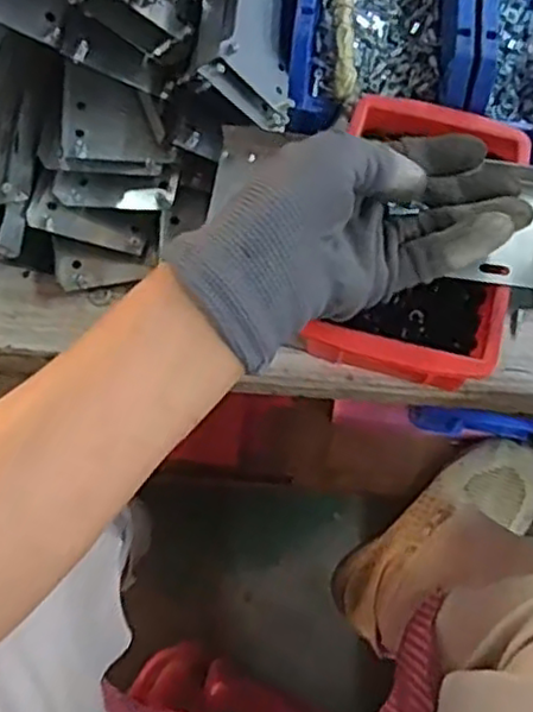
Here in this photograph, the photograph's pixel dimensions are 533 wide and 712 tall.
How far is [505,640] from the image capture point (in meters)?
0.403

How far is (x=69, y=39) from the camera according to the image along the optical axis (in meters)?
0.368

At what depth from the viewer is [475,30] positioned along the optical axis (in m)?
0.392

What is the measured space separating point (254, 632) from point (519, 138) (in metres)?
0.857

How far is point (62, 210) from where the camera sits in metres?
0.417

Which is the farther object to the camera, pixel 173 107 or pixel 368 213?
pixel 173 107

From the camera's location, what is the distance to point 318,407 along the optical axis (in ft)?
2.514

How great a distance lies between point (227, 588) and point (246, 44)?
0.864 m

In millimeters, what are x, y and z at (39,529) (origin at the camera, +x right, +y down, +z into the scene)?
(-81, 62, 289)

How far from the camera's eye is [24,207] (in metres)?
0.395

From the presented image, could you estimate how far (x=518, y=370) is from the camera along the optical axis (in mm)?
404

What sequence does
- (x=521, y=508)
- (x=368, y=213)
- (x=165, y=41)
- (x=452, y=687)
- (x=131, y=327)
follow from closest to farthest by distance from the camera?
(x=131, y=327)
(x=368, y=213)
(x=165, y=41)
(x=452, y=687)
(x=521, y=508)

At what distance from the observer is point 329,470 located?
2.554ft

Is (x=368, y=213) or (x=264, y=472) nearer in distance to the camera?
(x=368, y=213)

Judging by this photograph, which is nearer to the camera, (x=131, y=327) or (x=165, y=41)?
(x=131, y=327)

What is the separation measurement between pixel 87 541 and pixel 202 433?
0.442 meters

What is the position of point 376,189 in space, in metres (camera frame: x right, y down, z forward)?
(0.049, -0.073, 0.325)

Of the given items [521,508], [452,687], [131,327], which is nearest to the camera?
[131,327]

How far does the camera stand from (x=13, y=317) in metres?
0.416

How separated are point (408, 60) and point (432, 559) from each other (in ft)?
1.279

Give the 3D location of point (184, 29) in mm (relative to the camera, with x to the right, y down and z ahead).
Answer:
(-42, -166, 371)

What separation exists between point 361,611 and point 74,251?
0.458m

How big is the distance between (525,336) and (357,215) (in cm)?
14.0
